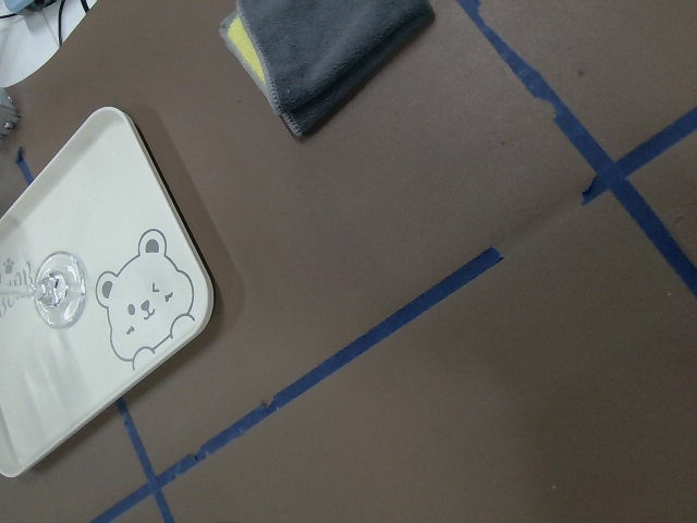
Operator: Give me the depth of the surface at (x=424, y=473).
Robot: approximately 30.6cm
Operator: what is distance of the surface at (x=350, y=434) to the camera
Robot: approximately 32.8cm
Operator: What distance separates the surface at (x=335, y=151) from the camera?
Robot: approximately 34.6cm
